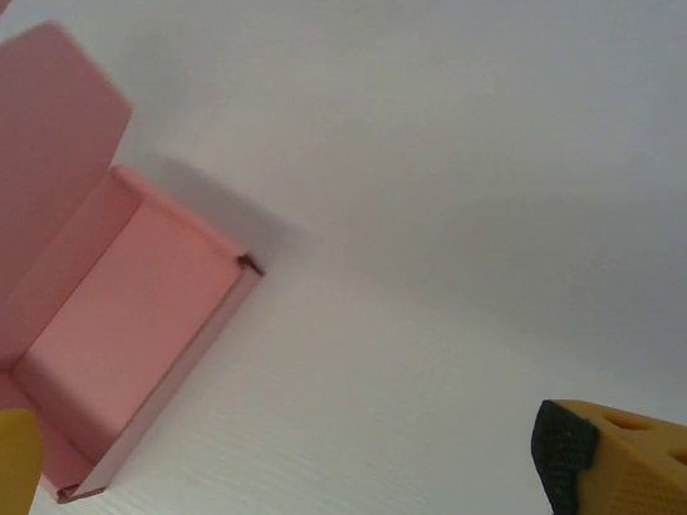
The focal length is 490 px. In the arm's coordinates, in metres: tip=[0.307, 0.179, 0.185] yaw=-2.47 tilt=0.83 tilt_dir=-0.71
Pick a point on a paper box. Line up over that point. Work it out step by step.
Paper box: pixel (123, 336)
Going straight down, the gripper lands at: (357, 428)
Offset right in the picture ≈ -0.137 m
Offset up in the picture ≈ 0.053 m
Picture right, in the arm's axes = (cos(yaw), sin(yaw)) = (cos(-2.47), sin(-2.47)) = (-0.783, -0.622)
Picture up, in the arm's axes = (-sin(yaw), cos(yaw)) = (0.622, -0.783)
Move = offset right × picture right + offset up × picture up = -0.137 × (-0.783, -0.622) + 0.053 × (0.622, -0.783) = (0.140, 0.044) m
Goal = tip + move = (0.307, 0.179) + (0.140, 0.044) = (0.447, 0.223) m
Distance to move = √(0.140² + 0.044²) = 0.147 m
Lined up to begin with (within 0.02 m)? 0.147 ≥ 0.02, so no
